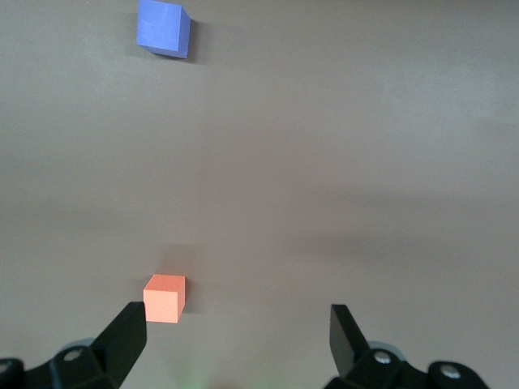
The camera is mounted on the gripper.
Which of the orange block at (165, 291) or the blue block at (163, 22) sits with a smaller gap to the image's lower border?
the orange block
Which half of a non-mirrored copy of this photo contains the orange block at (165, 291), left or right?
left
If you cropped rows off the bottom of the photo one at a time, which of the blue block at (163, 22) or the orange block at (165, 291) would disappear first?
the orange block
